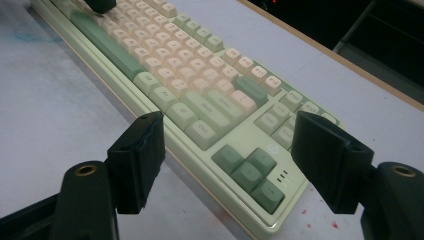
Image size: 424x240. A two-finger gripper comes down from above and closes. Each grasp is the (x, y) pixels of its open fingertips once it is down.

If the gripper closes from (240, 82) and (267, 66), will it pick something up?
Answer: Yes

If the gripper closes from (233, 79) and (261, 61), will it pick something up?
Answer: Yes

